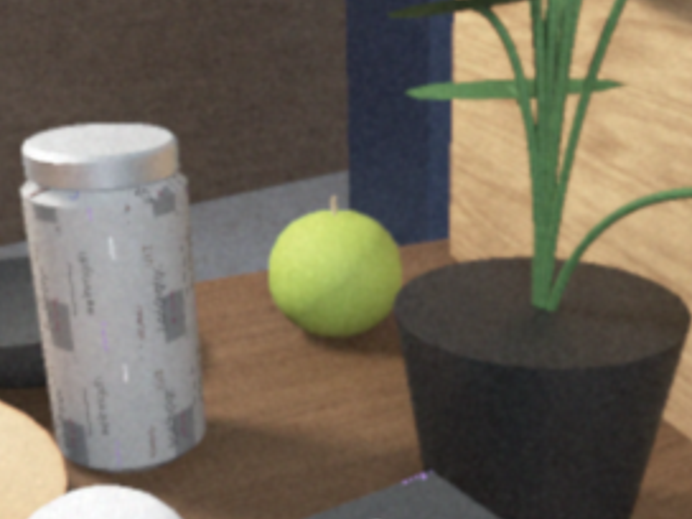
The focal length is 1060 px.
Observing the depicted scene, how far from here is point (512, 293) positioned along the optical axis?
16.25 inches

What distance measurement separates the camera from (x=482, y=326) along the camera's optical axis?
38.2 centimetres

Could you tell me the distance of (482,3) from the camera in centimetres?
36.9

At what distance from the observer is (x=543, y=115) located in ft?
1.24

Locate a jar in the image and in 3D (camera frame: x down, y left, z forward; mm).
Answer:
(115, 293), at (15, 95, 453)

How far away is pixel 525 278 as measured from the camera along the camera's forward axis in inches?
16.86

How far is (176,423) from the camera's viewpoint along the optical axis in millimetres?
485
